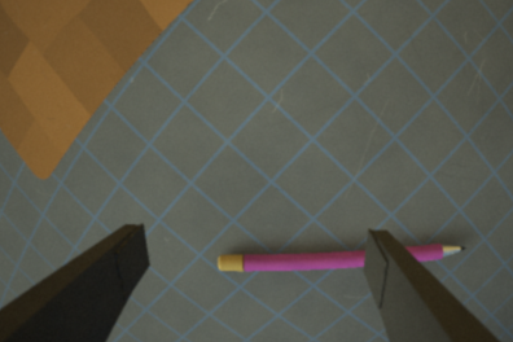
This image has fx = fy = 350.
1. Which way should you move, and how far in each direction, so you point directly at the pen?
Needs 3.0 cm right and 3.3 cm down to point at the pen.
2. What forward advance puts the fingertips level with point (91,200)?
Something like 6.0 cm.
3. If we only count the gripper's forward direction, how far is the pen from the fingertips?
Close to 5.1 cm.
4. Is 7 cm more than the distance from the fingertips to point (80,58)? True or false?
false
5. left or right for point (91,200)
The answer is left.
